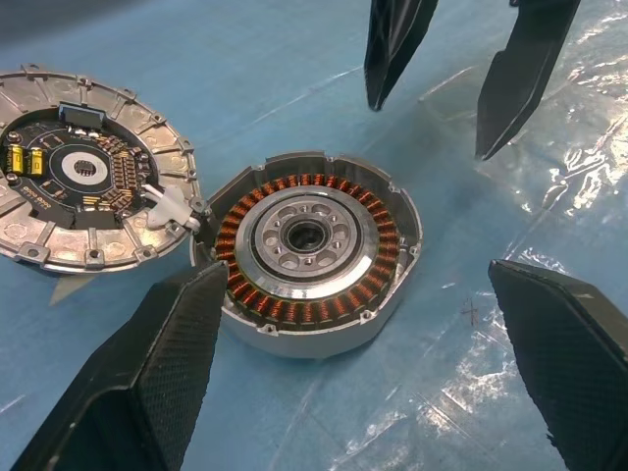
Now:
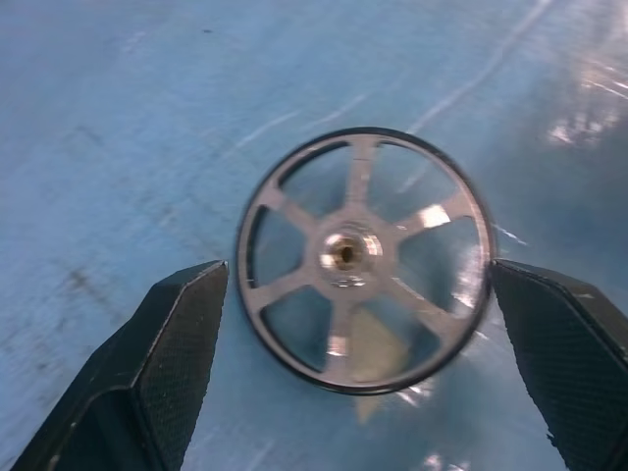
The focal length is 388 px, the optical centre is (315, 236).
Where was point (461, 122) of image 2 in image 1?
[217, 153]
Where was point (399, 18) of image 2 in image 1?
[212, 101]
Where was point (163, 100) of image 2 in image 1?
hidden
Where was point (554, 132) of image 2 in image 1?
hidden
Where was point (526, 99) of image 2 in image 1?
[262, 146]
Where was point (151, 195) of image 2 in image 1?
hidden
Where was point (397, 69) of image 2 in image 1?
[196, 125]
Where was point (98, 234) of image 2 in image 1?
out of view
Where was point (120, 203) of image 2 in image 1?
out of view
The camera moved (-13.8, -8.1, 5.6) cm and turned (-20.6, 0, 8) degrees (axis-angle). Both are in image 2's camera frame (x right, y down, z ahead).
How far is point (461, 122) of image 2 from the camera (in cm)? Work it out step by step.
Match in image 1: (217, 153)
Lens distortion: small
Corrected for the turn = (217, 153) rotated by (20.6, 0, -8) degrees = (179, 6)
Shift in x = 179 - 461 = -282 px
Pixels from centre = 179 - 315 = -136 px
Depth = (focal length * move right - pixels from centre * move ahead) / shift = (388 * (-13.8) - (-136) * 5.6) / (-282) = (-5354.4 - (-761.6)) / (-282) = -4592.8 / (-282) = 16.3 cm
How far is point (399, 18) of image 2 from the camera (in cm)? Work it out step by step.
Match in image 1: (212, 101)
Lens distortion: small
Corrected for the turn = (212, 101) rotated by (20.6, 0, -8) degrees = (157, -65)
Shift in x = 157 - 399 = -242 px
Pixels from centre = 157 - 315 = -158 px
Depth = (focal length * move right - pixels from centre * move ahead) / shift = (388 * (-13.8) - (-158) * 5.6) / (-242) = (-5354.4 - (-884.8)) / (-242) = -4469.6 / (-242) = 18.5 cm
